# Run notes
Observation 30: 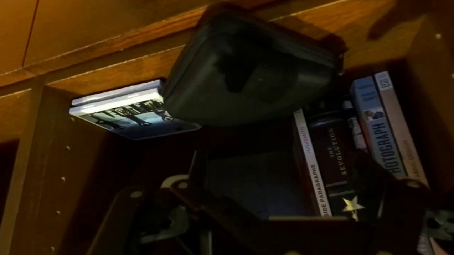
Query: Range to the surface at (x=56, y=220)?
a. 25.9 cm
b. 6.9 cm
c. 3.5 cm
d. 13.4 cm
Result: a. 25.9 cm
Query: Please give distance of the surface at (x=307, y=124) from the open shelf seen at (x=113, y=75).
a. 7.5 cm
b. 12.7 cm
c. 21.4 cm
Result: c. 21.4 cm
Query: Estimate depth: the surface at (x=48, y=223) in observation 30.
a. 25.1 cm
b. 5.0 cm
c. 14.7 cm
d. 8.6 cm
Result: a. 25.1 cm
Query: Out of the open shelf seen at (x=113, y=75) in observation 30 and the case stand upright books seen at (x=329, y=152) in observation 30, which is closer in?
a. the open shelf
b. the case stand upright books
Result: a. the open shelf
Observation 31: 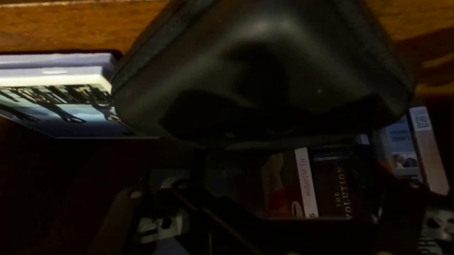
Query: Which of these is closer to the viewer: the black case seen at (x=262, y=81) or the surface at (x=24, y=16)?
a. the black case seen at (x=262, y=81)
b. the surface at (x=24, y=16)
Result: a. the black case seen at (x=262, y=81)
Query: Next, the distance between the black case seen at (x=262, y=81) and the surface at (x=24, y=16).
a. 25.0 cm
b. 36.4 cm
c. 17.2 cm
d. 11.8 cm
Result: d. 11.8 cm
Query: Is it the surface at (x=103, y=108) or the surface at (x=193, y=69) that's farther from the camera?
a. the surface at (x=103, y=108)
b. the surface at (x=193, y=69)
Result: a. the surface at (x=103, y=108)
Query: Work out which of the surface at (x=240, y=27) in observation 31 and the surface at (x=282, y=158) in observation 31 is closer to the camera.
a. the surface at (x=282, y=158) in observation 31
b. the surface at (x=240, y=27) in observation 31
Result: b. the surface at (x=240, y=27) in observation 31
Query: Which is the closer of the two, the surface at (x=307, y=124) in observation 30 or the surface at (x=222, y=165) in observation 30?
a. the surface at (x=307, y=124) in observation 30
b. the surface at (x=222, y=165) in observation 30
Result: a. the surface at (x=307, y=124) in observation 30
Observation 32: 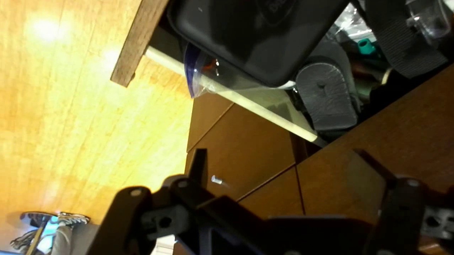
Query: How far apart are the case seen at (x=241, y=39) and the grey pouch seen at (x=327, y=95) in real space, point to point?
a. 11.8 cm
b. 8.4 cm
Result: a. 11.8 cm
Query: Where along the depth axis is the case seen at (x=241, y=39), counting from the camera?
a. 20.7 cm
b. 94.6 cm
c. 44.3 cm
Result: a. 20.7 cm
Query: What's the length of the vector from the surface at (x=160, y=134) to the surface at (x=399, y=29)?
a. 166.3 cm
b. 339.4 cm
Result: a. 166.3 cm
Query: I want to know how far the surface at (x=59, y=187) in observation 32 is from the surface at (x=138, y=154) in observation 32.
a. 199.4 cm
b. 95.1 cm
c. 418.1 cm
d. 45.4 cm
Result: b. 95.1 cm
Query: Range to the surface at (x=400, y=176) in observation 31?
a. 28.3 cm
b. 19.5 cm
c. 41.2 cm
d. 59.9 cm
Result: b. 19.5 cm
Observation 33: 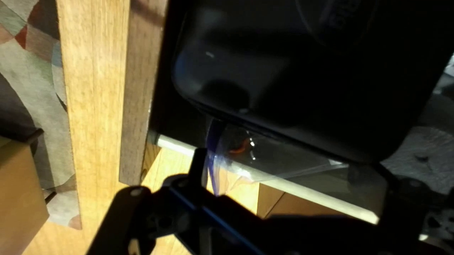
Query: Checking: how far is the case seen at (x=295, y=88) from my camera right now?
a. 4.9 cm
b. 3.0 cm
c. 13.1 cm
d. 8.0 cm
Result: c. 13.1 cm
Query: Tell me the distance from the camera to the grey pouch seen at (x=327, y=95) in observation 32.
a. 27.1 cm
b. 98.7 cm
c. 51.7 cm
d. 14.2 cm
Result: a. 27.1 cm
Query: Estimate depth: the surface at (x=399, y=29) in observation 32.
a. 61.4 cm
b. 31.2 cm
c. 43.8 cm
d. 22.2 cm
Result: d. 22.2 cm
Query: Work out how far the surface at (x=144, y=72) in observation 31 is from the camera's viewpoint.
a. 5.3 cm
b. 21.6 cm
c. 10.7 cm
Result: c. 10.7 cm
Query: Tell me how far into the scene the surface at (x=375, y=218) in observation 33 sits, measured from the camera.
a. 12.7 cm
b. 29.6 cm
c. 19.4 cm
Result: c. 19.4 cm
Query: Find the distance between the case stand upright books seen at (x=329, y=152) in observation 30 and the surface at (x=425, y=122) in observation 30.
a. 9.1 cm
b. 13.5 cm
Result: a. 9.1 cm
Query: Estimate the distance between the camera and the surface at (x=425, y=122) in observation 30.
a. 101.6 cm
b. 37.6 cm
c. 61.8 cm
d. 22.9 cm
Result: d. 22.9 cm
